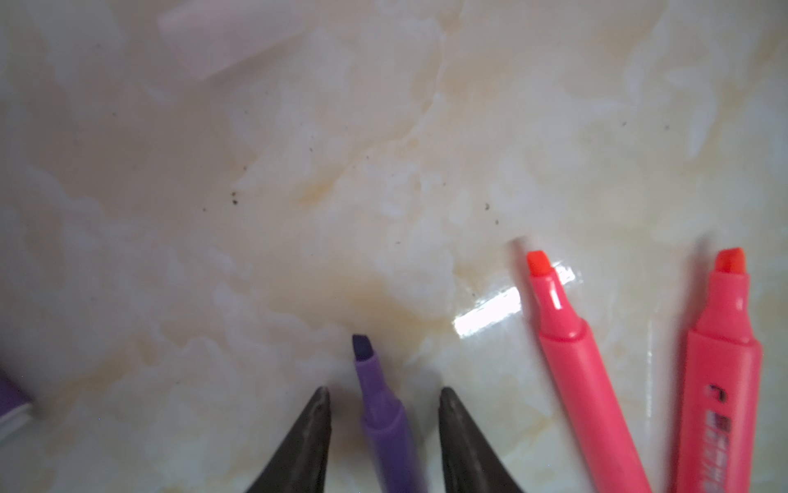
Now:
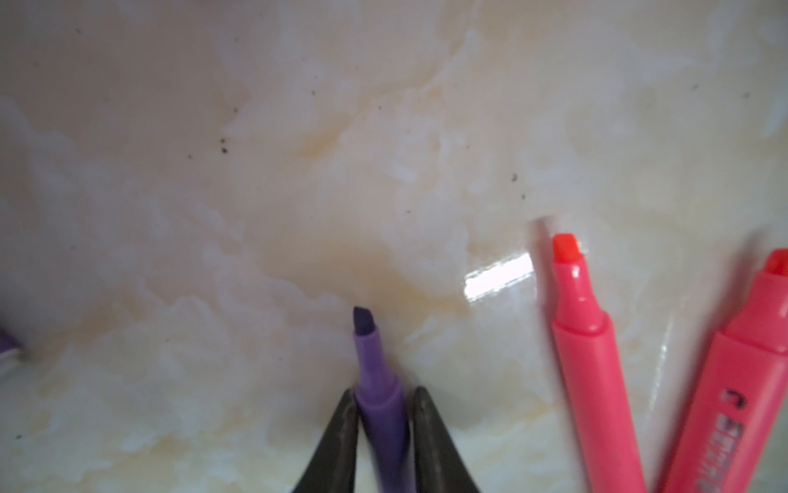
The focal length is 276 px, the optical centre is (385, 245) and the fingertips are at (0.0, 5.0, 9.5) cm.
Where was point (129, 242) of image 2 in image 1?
[145, 289]
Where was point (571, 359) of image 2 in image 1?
[559, 367]
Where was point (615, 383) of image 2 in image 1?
[602, 386]
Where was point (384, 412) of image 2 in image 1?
[389, 436]
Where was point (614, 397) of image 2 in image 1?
[604, 400]
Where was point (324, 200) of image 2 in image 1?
[323, 238]
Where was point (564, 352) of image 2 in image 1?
[553, 361]
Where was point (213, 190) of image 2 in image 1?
[223, 236]
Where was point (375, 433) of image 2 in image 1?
[380, 458]
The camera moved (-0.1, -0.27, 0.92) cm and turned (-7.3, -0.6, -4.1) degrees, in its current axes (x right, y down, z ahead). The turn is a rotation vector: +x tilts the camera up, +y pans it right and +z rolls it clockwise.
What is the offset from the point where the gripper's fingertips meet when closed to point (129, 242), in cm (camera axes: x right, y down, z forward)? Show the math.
Same point in image 1: (145, 289)
Lens distortion: small
With the camera's turn undone = (145, 289) rotated by (7.3, 0.6, 4.1) degrees = (151, 236)
Parallax in x = 151 − 129 = 22 px
Pixels from centre = 151 − 385 = -234 px
Depth = (focal length × move right − pixels from centre × move ahead) ÷ parallax = (276 × (-0.1) − (-234) × 0.92) ÷ 22 = (-27.6 − (-215.28)) ÷ 22 = 187.68 ÷ 22 = 8.5 cm
Right of the camera = (x − centre x) × depth ÷ focal length = (129 − 385) × 8.5 ÷ 276 = -7.9 cm
Down from the camera = (y − centre y) × depth ÷ focal length = (242 − 245) × 8.5 ÷ 276 = -0.1 cm
Offset = (right, down, depth) − fingertips = (-7.9, -0.1, 8.5) − (0.0, 5.0, 9.5) = (-7.9, -5.1, -1.0) cm
Between the fingers? no
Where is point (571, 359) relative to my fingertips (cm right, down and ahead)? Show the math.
Same point in image 1: (559, 367)
Lens distortion: small, but non-square pixels can throw off triangulation
Depth by eye ≈ 8.0 cm
Right of the camera ≈ 5.4 cm
Down from the camera ≈ 3.1 cm
Offset = (right, down, depth) − fingertips = (5.4, 3.1, 8.0) − (0.0, 5.0, 9.5) = (5.4, -1.9, -1.5) cm
Between the fingers? no
